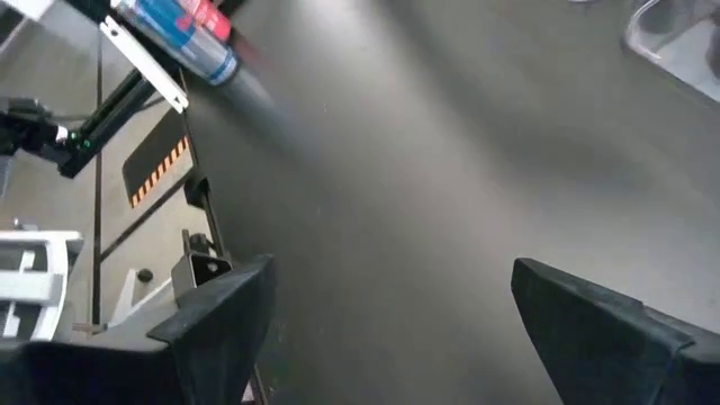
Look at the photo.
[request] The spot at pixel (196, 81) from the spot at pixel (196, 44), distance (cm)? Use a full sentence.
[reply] Taking depth into account, the spot at pixel (196, 81) and the spot at pixel (196, 44) are 10.9 cm apart.
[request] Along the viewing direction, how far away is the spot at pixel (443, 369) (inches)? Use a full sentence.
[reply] From the lens, the spot at pixel (443, 369) is about 8.6 in away.
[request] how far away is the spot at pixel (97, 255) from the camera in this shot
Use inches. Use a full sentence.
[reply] From where the picture was taken, the spot at pixel (97, 255) is about 88.1 in away.
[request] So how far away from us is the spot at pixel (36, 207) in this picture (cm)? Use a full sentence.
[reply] Looking through the camera, the spot at pixel (36, 207) is about 306.0 cm away.
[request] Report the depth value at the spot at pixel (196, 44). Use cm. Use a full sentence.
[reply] From where the picture was taken, the spot at pixel (196, 44) is about 43.2 cm away.
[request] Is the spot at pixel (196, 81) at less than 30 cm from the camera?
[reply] No
